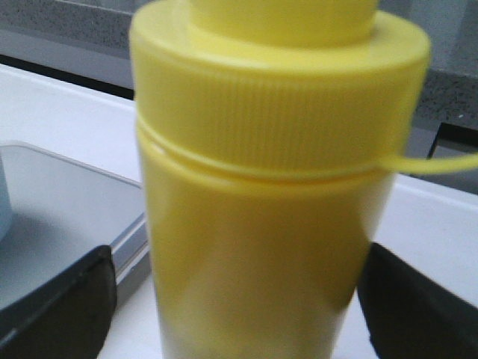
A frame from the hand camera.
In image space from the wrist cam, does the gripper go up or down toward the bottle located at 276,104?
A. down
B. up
B
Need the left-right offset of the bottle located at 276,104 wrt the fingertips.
right by 0.4 cm
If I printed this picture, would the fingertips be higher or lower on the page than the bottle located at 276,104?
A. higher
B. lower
B
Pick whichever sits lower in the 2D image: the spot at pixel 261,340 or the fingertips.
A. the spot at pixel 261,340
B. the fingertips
A
